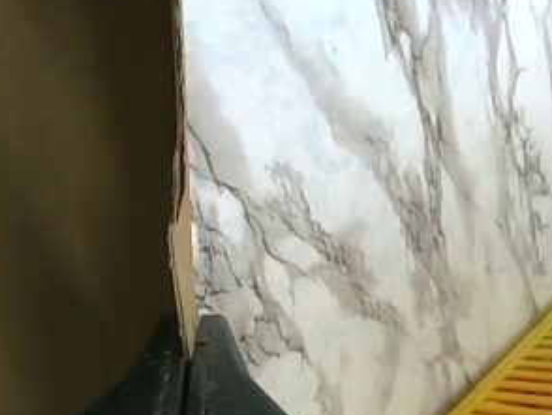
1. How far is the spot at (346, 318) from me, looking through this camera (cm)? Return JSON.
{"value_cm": 32.8}
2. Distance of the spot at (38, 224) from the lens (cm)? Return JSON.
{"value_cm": 17.3}
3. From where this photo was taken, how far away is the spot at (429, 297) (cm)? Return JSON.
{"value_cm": 38.9}
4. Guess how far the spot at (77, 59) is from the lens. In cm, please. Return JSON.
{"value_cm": 17.7}
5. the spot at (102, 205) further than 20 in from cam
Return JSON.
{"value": false}
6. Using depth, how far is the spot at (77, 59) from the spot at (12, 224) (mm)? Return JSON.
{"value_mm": 43}
